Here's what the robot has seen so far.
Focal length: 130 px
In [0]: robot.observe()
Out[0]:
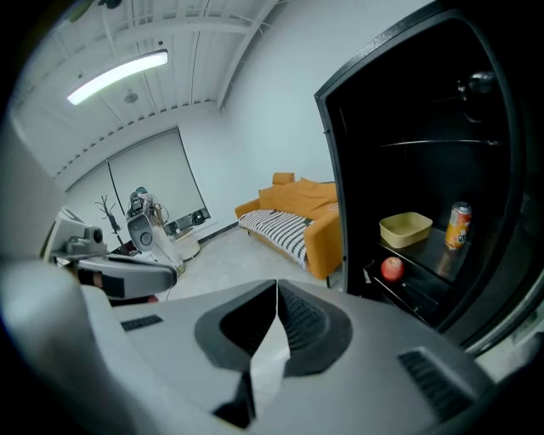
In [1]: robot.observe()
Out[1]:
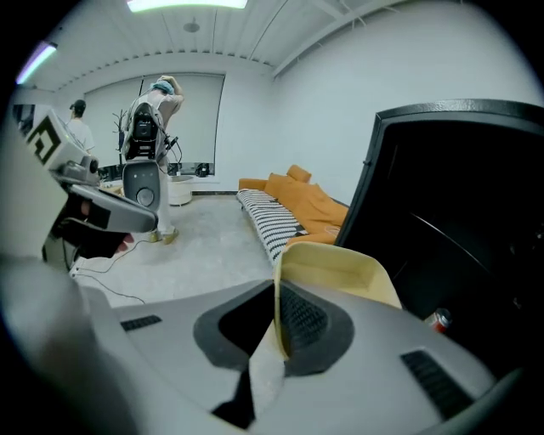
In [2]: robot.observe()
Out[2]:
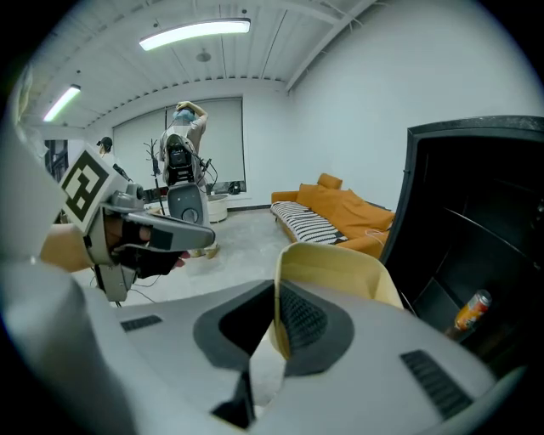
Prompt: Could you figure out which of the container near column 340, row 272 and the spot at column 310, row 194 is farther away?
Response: The spot at column 310, row 194

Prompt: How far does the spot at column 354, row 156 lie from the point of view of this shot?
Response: 1.11 m

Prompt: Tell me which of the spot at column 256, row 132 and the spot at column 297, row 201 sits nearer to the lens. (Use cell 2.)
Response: The spot at column 297, row 201

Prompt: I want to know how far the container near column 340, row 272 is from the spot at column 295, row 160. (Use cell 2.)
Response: 2.62 m

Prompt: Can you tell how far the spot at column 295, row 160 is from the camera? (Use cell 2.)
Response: 2.44 m

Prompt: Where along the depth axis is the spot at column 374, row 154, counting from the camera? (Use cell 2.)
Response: 0.88 m

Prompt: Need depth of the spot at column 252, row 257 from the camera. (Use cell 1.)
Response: 1.22 m

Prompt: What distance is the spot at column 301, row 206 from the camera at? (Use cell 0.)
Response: 1.23 m

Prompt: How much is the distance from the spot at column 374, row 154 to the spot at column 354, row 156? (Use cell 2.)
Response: 0.25 m

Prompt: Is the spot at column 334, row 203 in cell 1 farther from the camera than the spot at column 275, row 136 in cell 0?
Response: No

